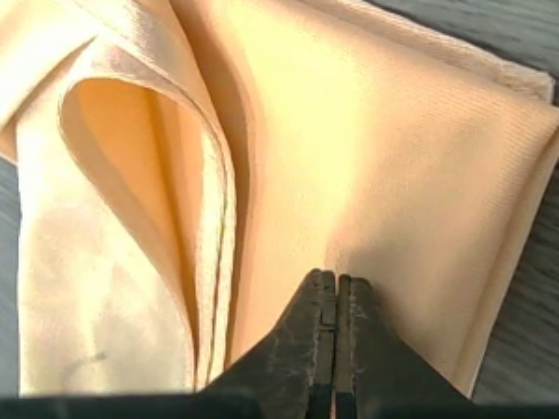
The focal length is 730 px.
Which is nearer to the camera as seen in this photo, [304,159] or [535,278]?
[535,278]

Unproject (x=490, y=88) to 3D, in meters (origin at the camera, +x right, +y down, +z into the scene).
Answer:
(0.033, -0.019, 0.111)

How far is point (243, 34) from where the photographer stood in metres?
0.142

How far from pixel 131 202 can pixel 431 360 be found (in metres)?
0.077

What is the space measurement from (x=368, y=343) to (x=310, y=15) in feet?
0.202

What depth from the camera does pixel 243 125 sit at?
5.92 inches

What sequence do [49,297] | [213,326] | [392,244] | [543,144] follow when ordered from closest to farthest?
1. [543,144]
2. [392,244]
3. [213,326]
4. [49,297]

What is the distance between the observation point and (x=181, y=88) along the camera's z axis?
0.143 meters

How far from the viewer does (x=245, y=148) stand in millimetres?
152

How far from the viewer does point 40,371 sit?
9.23 inches

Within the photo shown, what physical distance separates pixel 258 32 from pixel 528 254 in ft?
0.212

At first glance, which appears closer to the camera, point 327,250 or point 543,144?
point 543,144

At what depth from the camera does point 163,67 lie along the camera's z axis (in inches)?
5.60

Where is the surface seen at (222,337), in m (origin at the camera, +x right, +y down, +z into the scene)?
(-0.013, 0.031, 0.178)

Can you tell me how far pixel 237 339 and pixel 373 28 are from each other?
85 millimetres

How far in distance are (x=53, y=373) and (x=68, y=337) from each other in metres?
0.019

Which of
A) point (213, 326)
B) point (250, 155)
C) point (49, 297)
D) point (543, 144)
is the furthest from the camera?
point (49, 297)

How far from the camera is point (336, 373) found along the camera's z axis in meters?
0.094

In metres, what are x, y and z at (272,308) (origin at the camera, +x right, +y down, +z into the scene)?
(-0.001, 0.022, 0.163)

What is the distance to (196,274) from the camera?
173 millimetres

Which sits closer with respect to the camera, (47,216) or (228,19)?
(228,19)

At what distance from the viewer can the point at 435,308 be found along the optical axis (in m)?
0.129
